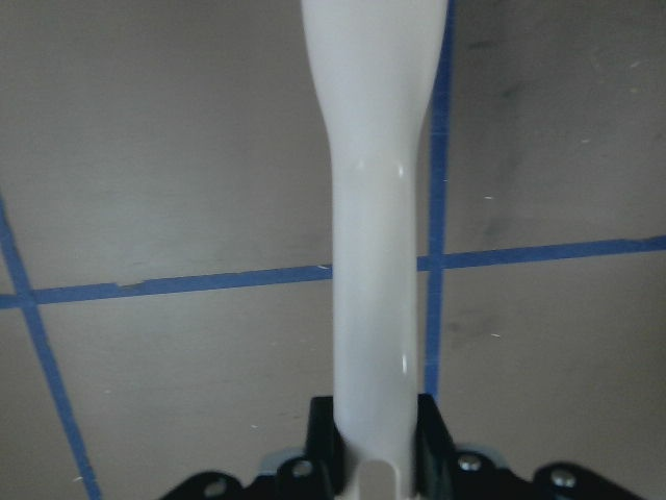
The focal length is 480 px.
I'd like to know the distance between the surface at [425, 297] and the surface at [191, 213]. (in cm)
=> 14.7 centimetres.
What's the depth to the surface at [457, 198]? (in cm)
=> 27.3 centimetres.
What's the 3D distance the surface at [611, 119] to the surface at [248, 216]? (in cm)
=> 20.5 centimetres.
Give me the range from the camera to the surface at [248, 216]. (in cm)
=> 27.1 centimetres.
Work out which of the surface at [392, 343] and the surface at [191, 213] is closer to the camera.
=> The surface at [392, 343].
What's nearer the camera in this picture, the surface at [425, 297] or the surface at [361, 403]?
=> The surface at [361, 403].
depth of the surface at [611, 119]
(in cm)
=> 26.0 centimetres.
